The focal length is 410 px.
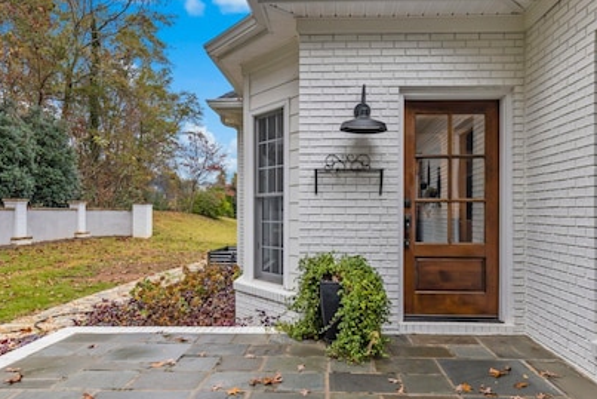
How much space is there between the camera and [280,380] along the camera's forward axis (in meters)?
2.64

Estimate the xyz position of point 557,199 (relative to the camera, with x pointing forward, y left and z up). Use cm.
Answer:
(311, -198, 0)

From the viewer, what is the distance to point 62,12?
14.7 m

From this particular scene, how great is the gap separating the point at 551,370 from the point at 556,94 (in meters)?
2.03

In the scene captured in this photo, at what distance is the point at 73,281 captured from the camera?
24.4 feet

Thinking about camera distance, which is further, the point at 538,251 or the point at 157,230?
the point at 157,230

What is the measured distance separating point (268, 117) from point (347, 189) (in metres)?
1.47

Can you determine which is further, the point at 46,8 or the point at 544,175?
the point at 46,8

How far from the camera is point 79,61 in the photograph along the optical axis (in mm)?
15159

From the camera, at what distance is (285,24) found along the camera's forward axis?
3.86 metres

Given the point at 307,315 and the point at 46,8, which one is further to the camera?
the point at 46,8

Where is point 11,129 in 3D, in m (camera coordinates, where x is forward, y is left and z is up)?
(12.24, 8.38, 2.02)

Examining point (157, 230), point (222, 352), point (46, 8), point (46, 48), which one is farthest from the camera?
point (157, 230)

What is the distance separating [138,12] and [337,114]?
14.5 meters

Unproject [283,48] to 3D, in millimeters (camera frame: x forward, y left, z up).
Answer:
(4256, 145, 1538)

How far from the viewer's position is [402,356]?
9.98 feet

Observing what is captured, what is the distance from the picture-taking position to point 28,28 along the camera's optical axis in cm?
1200

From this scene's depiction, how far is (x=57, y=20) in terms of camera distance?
1456cm

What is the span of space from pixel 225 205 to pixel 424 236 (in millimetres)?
20834

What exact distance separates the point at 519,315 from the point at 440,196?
1240 mm

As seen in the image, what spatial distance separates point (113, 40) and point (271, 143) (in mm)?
13751

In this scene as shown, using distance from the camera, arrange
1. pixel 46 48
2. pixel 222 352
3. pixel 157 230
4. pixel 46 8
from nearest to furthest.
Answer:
pixel 222 352 → pixel 46 8 → pixel 46 48 → pixel 157 230

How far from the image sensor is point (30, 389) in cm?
258
